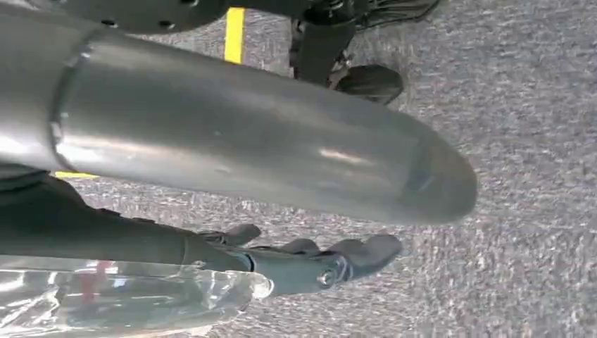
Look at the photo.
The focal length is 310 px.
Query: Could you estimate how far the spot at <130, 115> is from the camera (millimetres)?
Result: 48 millimetres
